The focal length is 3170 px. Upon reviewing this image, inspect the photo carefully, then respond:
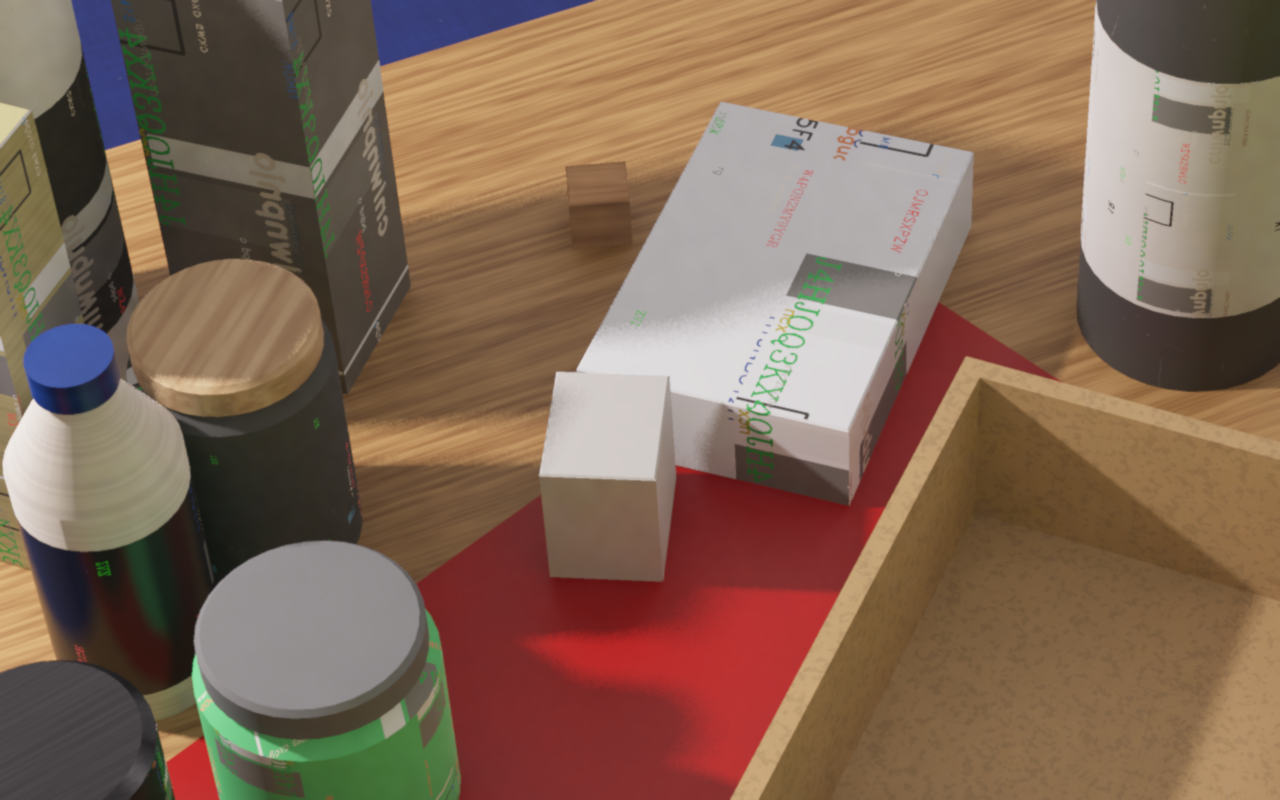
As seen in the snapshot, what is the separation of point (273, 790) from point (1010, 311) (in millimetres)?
386

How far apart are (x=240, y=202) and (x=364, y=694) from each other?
25.0cm

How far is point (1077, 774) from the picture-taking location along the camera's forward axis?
109.8 cm

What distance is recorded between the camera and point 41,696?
3.305 feet

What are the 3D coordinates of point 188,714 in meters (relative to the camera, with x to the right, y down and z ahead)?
(-0.163, 0.113, 1.142)

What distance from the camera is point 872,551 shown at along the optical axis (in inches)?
42.50

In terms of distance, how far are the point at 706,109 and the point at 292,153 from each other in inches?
10.04

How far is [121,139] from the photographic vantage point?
2.317 meters

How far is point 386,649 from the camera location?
1.033m

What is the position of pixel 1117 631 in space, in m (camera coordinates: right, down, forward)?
(0.172, 0.084, 1.143)

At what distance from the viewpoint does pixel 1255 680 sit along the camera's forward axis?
3.686 ft

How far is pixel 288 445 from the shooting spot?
1.120m

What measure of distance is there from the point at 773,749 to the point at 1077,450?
0.621 feet

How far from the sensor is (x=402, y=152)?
4.439 ft

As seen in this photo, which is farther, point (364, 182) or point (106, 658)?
point (364, 182)

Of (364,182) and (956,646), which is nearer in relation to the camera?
(956,646)

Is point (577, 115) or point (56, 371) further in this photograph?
point (577, 115)
